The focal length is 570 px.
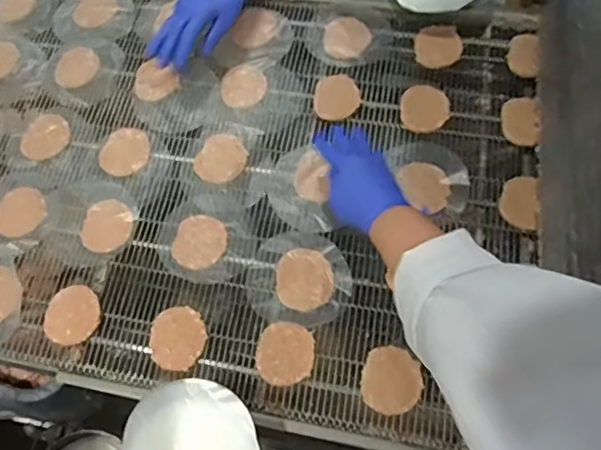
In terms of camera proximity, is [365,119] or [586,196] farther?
[365,119]

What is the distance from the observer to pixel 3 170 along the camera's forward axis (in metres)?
0.720

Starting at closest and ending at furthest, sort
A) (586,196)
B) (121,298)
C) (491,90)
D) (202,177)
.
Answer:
(586,196) < (121,298) < (202,177) < (491,90)

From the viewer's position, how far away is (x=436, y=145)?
75.7 cm

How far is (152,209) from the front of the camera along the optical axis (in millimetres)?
709

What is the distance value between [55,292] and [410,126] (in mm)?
499

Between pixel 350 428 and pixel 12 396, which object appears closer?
pixel 350 428

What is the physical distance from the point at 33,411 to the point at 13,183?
0.324m

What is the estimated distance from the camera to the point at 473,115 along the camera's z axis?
2.604ft

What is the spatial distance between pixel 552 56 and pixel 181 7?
0.463m

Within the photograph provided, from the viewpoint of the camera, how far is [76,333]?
0.632 meters

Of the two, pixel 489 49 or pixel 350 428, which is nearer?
pixel 350 428

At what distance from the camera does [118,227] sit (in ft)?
2.278

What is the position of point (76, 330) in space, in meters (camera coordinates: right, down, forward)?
(-0.262, 0.123, 0.633)

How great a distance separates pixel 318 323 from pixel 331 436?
0.402 feet

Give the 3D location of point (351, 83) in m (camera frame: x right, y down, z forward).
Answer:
(0.065, -0.191, 0.805)

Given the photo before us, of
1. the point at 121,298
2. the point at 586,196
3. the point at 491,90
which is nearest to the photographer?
the point at 586,196

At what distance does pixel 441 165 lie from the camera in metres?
0.745

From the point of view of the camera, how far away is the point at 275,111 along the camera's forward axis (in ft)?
2.604

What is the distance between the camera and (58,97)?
78.0cm

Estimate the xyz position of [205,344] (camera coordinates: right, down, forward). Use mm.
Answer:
(-108, 134, 631)

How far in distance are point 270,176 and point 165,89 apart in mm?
206

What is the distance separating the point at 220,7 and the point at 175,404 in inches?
20.55
